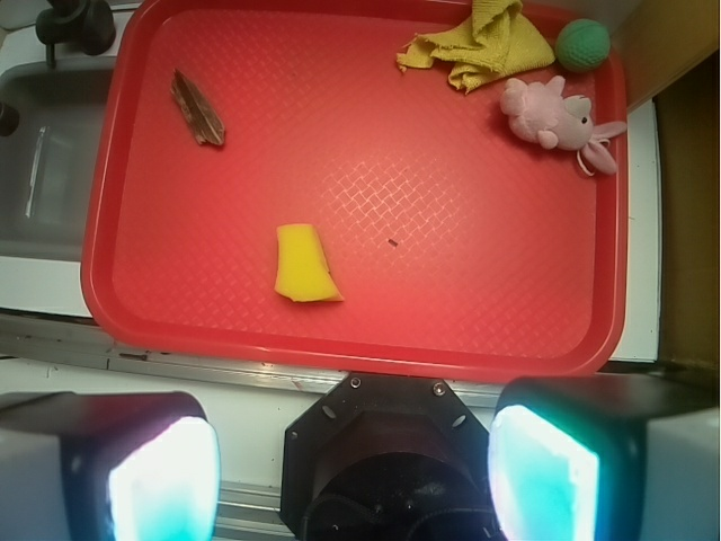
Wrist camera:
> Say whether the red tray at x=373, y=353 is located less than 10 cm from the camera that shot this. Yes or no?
No
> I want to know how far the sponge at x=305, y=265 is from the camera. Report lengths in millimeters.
272 mm
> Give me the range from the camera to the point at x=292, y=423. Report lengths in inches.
10.4 in
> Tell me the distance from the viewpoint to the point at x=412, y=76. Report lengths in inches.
11.6 in
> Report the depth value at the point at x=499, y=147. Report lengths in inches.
11.5 in
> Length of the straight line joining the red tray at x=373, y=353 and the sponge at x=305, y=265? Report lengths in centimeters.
8.1 cm
